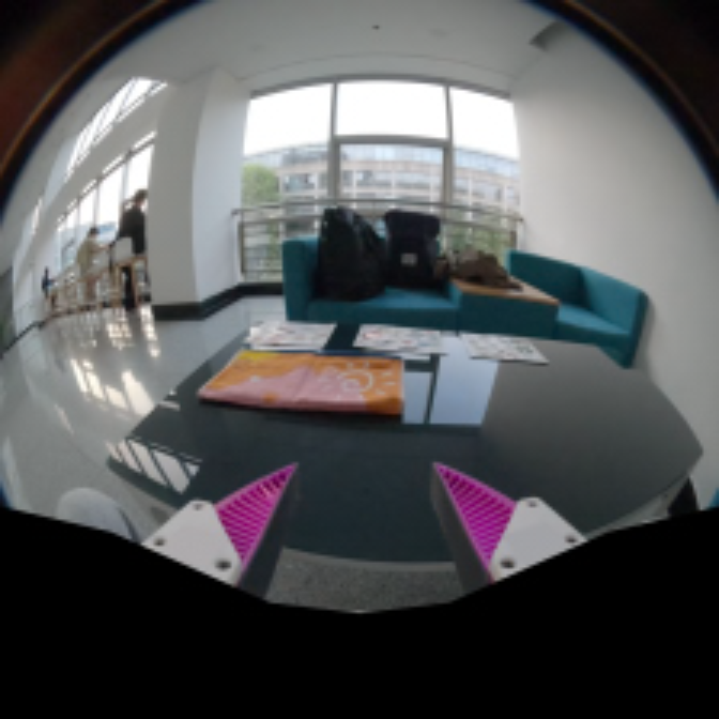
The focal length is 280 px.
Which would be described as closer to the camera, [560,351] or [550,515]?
[550,515]

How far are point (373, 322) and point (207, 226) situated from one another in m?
2.338

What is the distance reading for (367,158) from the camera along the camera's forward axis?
8.212ft

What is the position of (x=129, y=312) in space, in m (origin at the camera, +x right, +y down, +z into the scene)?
(-3.129, -0.621, 2.792)

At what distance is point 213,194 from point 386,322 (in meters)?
2.538

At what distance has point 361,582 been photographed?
192 millimetres

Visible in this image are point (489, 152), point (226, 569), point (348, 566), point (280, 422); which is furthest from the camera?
point (489, 152)

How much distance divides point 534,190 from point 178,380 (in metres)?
3.322

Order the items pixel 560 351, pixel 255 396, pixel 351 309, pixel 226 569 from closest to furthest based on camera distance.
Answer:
pixel 226 569 < pixel 255 396 < pixel 560 351 < pixel 351 309

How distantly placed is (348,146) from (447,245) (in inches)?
62.82

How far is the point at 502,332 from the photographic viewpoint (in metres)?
1.015

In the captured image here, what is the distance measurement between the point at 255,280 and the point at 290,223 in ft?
2.679

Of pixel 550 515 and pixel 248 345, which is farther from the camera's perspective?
pixel 248 345

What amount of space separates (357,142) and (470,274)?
8.095 ft

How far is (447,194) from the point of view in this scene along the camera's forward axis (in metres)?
2.502

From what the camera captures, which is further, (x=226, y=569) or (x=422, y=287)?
(x=422, y=287)

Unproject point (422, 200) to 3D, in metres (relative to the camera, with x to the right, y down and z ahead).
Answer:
(0.668, -1.703, 2.637)

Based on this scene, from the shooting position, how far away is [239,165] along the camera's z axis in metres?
2.468

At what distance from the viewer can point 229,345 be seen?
635 millimetres

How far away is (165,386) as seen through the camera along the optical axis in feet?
4.379

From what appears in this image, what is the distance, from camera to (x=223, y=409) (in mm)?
403

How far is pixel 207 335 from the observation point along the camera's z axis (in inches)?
80.34

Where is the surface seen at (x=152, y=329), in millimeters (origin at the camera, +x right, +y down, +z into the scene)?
(-2067, -295, 2216)
